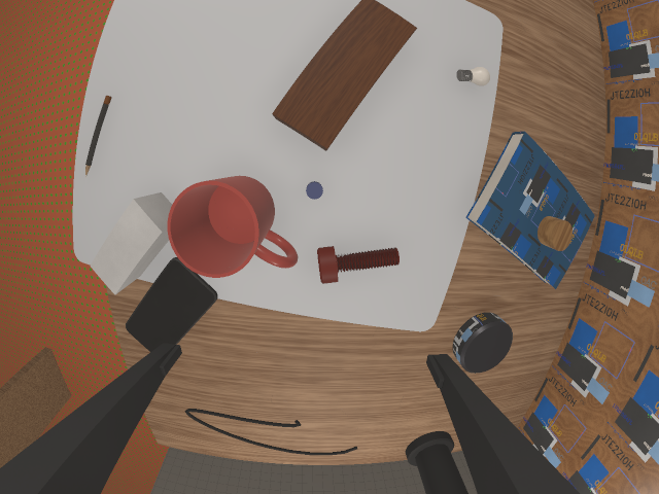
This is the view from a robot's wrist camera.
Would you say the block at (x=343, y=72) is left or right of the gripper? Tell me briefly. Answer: right
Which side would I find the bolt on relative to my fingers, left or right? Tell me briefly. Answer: Hmm, right.
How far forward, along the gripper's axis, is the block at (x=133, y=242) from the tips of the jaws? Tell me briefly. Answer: 14.7cm forward.
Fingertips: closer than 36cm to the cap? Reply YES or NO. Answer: YES
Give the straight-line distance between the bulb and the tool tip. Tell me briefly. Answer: The bulb is 32.5cm away.
